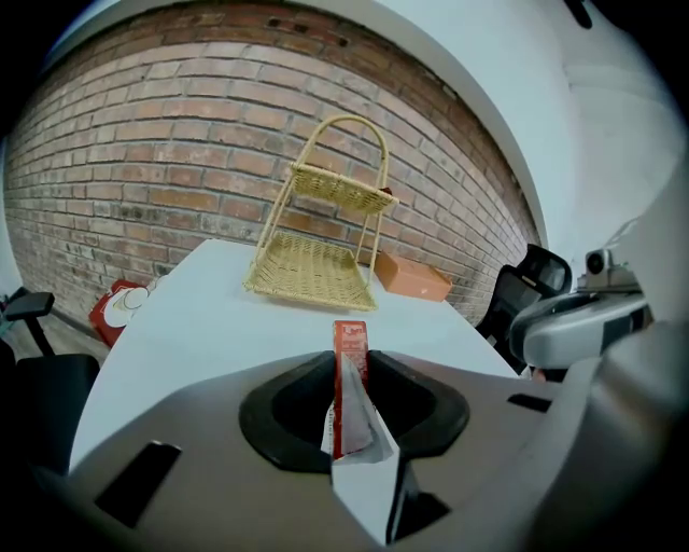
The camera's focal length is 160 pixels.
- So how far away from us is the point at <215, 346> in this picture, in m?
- 0.163m
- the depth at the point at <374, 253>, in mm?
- 305mm
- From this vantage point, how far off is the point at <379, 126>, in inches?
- 13.8in
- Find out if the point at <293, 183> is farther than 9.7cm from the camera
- Yep
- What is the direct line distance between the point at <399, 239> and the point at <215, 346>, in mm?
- 577mm
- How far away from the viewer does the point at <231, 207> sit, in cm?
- 35.6cm
